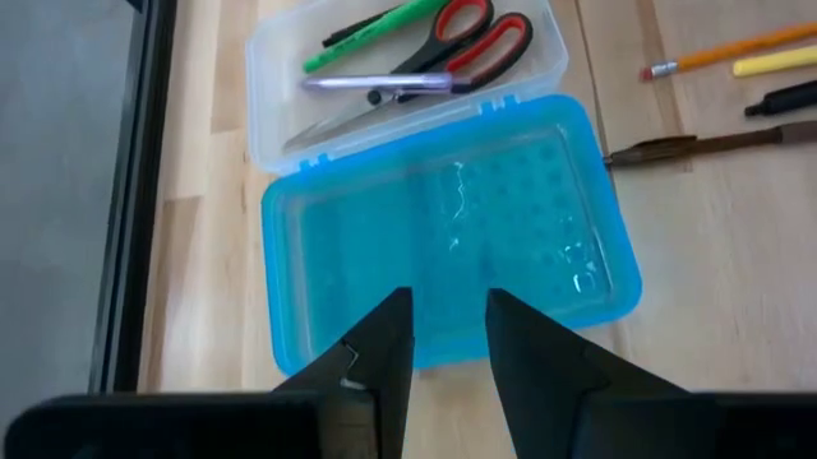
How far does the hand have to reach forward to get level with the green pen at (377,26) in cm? Roughly 25.8cm.
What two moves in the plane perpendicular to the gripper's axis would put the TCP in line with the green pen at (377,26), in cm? 3.8cm to the left, then 9.8cm up.
